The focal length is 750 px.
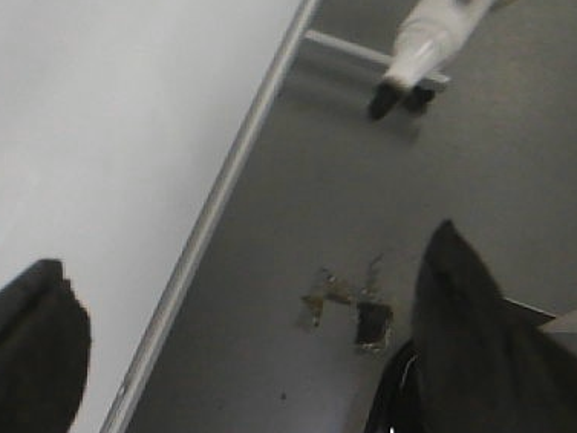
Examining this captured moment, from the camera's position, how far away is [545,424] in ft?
0.266

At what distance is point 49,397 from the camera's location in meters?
0.106

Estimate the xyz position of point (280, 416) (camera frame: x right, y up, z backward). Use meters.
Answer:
(-0.012, -0.282, -1.100)

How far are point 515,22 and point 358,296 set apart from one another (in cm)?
58.2

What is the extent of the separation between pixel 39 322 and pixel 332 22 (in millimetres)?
1283

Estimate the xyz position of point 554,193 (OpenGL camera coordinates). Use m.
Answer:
(0.428, 0.039, -1.239)

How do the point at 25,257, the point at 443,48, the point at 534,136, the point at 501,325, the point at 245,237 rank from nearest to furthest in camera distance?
the point at 501,325, the point at 443,48, the point at 25,257, the point at 245,237, the point at 534,136

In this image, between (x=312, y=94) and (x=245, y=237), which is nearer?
(x=245, y=237)

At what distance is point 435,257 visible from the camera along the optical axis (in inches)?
4.52

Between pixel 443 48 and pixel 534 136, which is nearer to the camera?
pixel 443 48

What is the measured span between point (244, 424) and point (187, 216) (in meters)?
0.691

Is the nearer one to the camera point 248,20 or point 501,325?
point 501,325

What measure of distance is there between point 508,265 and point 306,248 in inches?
12.29

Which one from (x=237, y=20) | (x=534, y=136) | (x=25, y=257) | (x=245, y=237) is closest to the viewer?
(x=25, y=257)

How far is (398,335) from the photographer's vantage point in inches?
45.03

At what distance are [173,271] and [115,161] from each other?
3.32 inches

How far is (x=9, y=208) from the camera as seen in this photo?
36.1cm

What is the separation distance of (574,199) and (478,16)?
44.75 inches

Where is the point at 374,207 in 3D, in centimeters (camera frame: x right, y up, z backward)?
(13.7, 1.5, -121.4)

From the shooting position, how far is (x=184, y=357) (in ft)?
3.662

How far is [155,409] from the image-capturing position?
1088 mm

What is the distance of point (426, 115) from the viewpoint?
1.275 metres

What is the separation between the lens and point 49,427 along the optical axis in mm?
107
